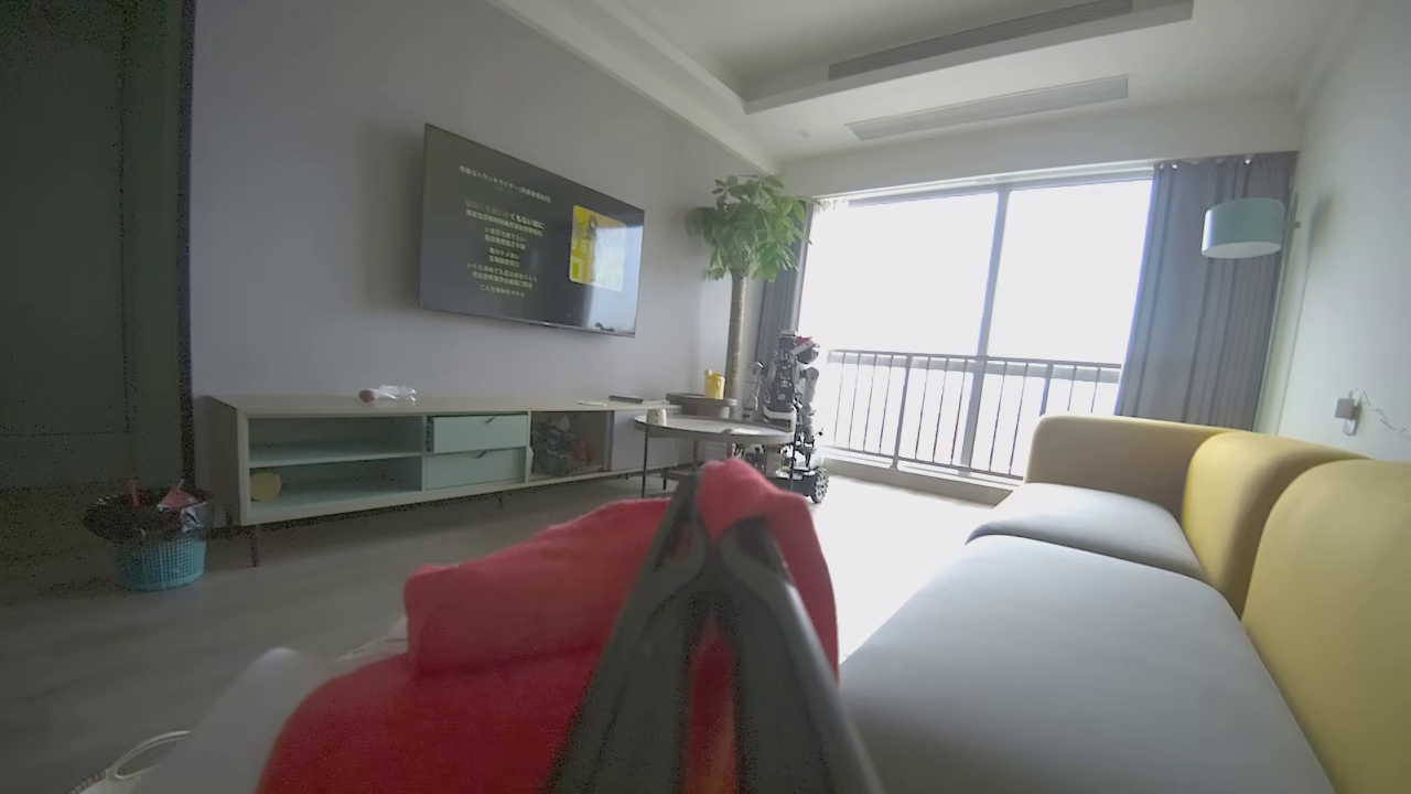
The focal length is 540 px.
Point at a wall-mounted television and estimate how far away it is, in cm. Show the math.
Location: (529, 233)
Edge pixels: (517, 321), (538, 168)
Size in the image = sqrt((538 - 517)^2 + (321 - 168)^2) = 154 px
Real size ≈ 73.8 cm
Depth = focal length * real size / size in the image = 540 * 73.8 / 154 = 258.8 cm
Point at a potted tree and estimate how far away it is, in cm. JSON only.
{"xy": [750, 236], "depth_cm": 350.8}
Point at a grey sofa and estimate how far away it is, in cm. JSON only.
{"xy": [1058, 640], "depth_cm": 82.7}
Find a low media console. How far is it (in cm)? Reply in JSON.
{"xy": [419, 441], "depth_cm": 203.0}
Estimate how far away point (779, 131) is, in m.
3.767
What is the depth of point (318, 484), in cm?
198.8
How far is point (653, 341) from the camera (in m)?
3.444
